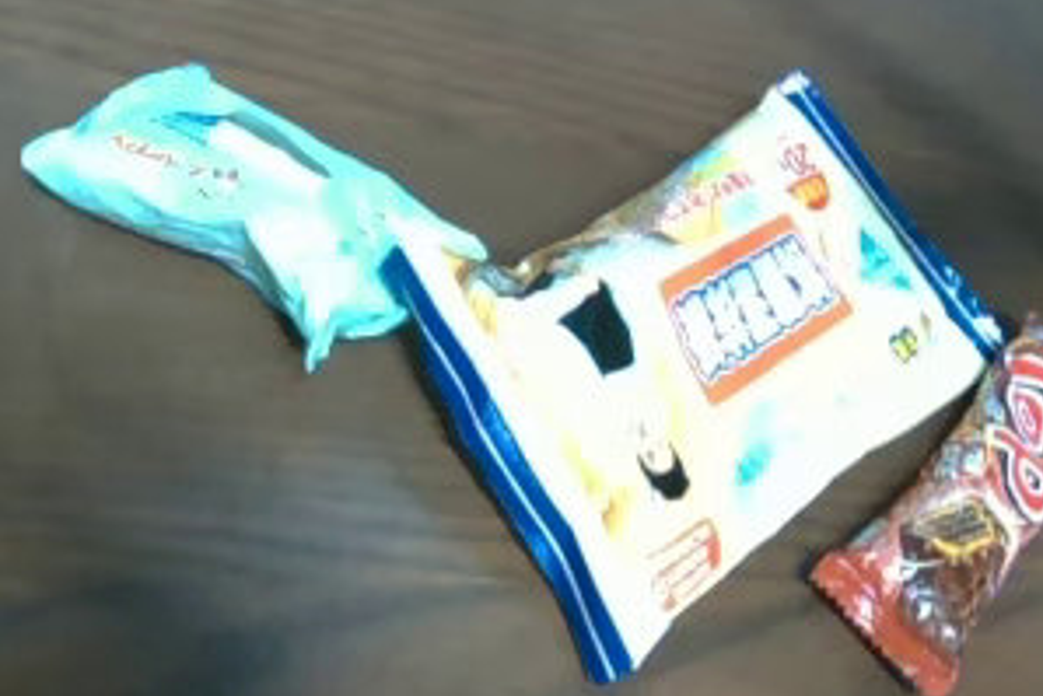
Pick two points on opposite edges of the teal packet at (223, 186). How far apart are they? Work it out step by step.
Actual size ≈ 11.4 cm
Endpoints: (102, 103), (405, 312)
Size in pixels = √((405 - 102)² + (312 - 103)²) = 368 px
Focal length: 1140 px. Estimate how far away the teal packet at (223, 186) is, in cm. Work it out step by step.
Distance = focal length · actual size / size in pixels = 1140 · 11.4 / 368 = 35.3 cm
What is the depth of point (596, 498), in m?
0.32
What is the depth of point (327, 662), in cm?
30.4
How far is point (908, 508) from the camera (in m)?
0.37
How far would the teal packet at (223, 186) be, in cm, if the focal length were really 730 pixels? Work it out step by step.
Distance = focal length · actual size / size in pixels = 730 · 11.4 / 368 = 22.6 cm
